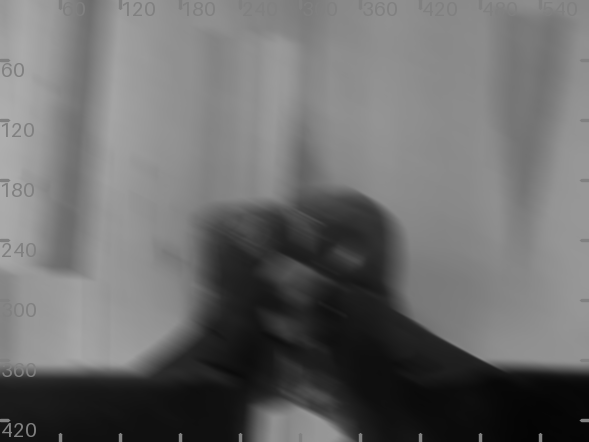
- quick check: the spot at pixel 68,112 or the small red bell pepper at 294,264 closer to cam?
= small red bell pepper at 294,264
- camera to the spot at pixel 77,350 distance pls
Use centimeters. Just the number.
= 16.6
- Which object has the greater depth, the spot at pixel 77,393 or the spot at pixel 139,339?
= spot at pixel 139,339
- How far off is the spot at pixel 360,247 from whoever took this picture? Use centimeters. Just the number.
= 11.0
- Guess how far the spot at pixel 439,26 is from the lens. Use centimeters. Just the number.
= 19.0
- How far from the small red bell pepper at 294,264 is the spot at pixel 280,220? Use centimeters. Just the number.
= 1.4
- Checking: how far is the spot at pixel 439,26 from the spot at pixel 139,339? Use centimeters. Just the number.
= 19.8
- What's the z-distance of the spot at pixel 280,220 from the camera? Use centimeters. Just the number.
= 11.2
